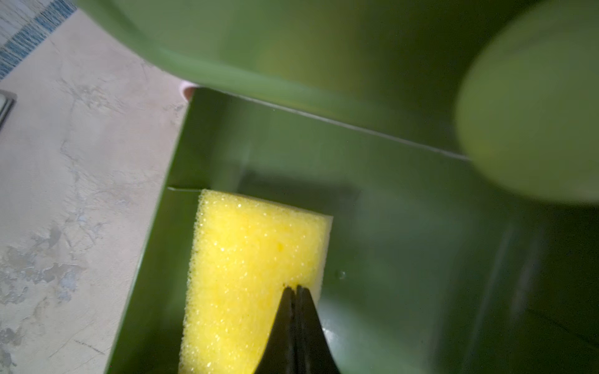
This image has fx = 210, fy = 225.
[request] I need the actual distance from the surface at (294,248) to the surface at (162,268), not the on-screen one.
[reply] approximately 7.7 centimetres
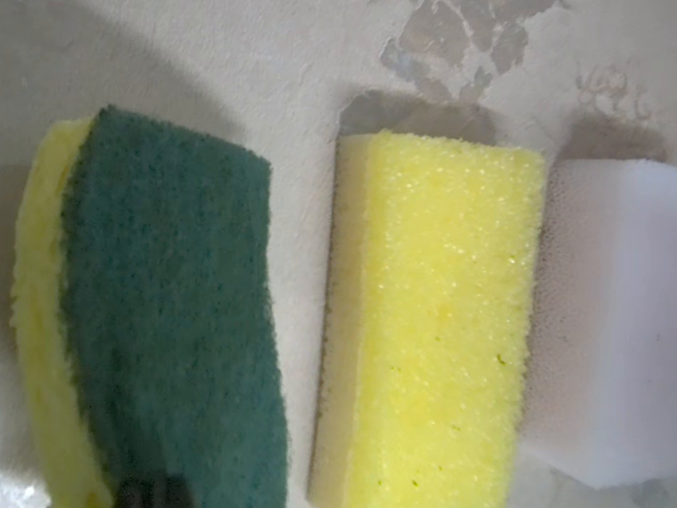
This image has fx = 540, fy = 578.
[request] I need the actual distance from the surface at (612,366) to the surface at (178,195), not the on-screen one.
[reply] approximately 18.7 centimetres
